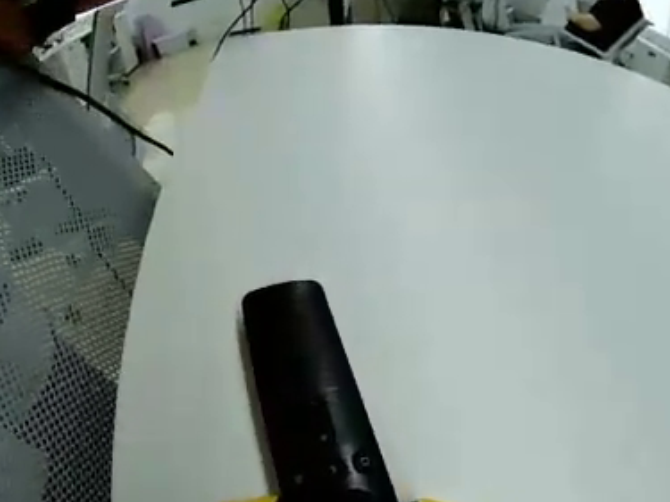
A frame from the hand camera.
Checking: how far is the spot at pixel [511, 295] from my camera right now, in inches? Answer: 7.0
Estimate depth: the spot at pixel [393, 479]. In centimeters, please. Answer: 11.9
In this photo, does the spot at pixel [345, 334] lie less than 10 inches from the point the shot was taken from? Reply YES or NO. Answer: YES
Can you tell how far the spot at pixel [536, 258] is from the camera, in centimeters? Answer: 19.5
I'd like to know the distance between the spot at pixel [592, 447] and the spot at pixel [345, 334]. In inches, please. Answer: 4.9
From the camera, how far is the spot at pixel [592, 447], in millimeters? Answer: 119
